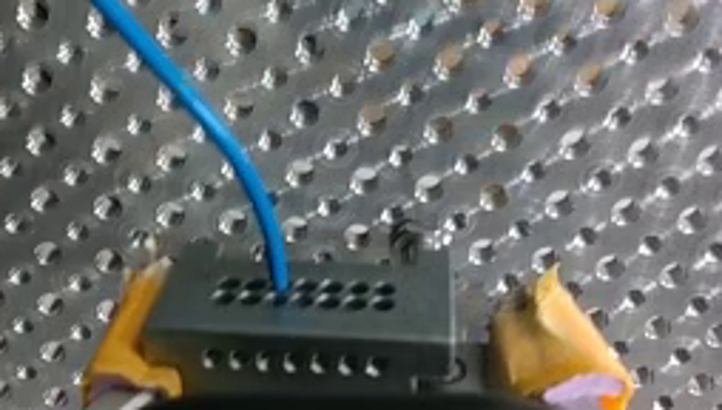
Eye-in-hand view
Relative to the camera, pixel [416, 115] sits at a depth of 10.0 in.
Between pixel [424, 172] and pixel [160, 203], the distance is 3.3 in.
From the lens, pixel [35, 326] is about 11.6 in away.
